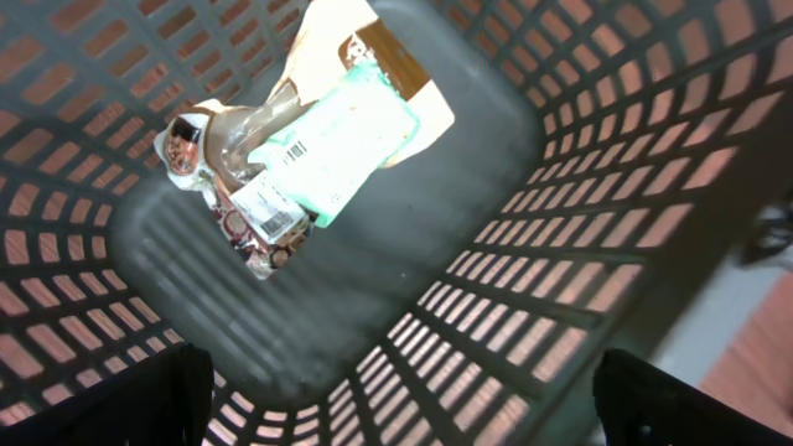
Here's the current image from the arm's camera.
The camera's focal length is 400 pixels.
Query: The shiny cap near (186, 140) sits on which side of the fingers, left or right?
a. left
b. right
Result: a
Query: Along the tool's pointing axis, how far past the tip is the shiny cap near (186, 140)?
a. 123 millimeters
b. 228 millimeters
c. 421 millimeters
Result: b
